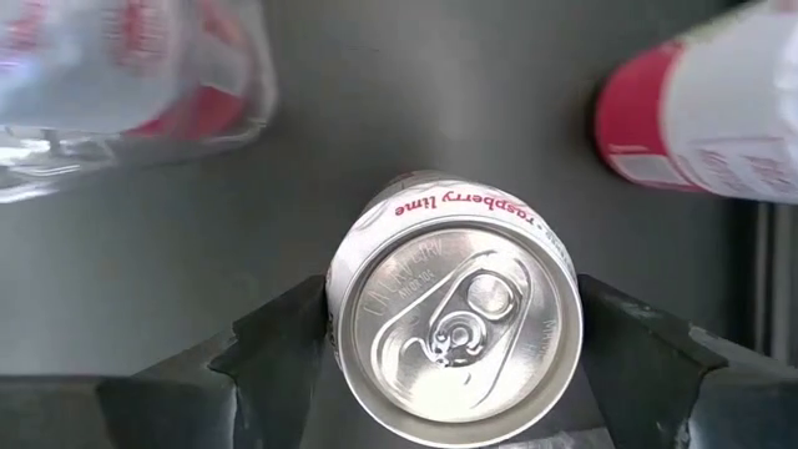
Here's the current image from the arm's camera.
Q: How far off are the gripper fingertips from the pink-and-white can @ (454, 303) in cm? Just the number.
A: 2.1
